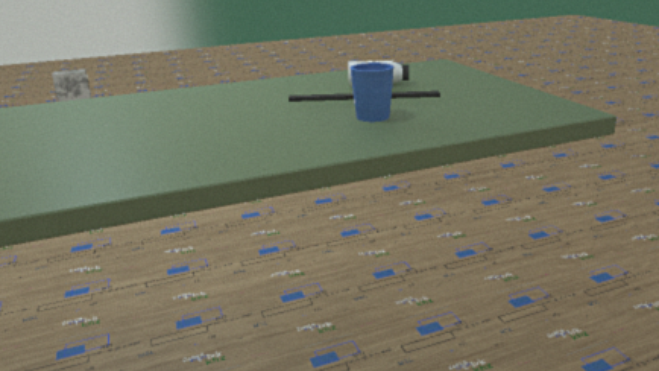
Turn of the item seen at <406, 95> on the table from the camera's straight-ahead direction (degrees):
87 degrees
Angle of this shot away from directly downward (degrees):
67 degrees
